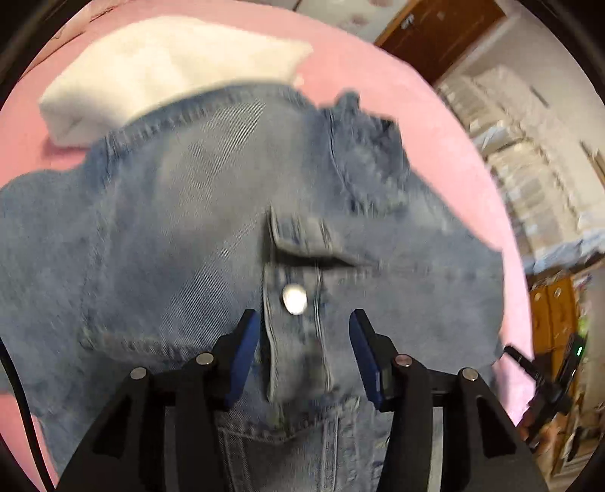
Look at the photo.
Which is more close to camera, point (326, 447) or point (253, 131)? Point (326, 447).
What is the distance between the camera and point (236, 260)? About 15.7 centimeters.
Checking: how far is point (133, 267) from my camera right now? About 11.9 centimeters.
